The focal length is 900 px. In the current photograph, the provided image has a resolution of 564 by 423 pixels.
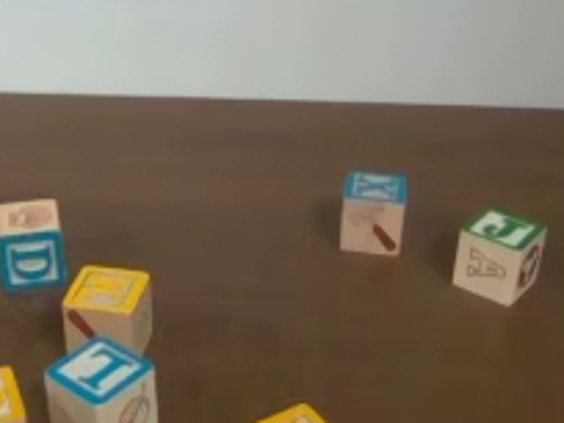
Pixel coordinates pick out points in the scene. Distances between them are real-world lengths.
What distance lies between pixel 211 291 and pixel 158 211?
84 mm

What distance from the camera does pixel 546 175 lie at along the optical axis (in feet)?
1.835

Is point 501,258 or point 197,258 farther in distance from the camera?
point 197,258

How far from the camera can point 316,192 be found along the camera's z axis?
1.738ft

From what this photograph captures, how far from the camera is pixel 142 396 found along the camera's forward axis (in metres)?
0.337

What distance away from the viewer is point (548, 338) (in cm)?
41.7

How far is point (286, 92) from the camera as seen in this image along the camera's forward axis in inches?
25.30

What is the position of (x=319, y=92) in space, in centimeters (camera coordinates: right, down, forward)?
(2.5, -8.5, 64.3)

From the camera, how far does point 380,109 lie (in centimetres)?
63.5

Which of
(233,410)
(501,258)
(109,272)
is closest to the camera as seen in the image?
(233,410)

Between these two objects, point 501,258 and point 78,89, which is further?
point 78,89

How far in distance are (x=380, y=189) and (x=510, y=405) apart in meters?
0.132

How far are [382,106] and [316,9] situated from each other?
0.274 feet

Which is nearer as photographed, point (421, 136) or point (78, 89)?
point (421, 136)

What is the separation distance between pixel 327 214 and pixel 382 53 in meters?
0.170

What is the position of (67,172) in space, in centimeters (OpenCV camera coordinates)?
(-13.1, -2.4, 53.8)

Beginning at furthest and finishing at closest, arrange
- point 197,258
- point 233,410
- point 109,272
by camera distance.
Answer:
1. point 197,258
2. point 109,272
3. point 233,410

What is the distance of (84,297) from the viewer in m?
0.375

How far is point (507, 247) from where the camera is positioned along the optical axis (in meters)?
0.430

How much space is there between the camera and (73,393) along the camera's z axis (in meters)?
0.322

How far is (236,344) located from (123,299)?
58 millimetres

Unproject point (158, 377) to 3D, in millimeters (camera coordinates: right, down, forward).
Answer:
(-53, 70, 380)

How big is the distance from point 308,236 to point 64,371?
0.186 metres
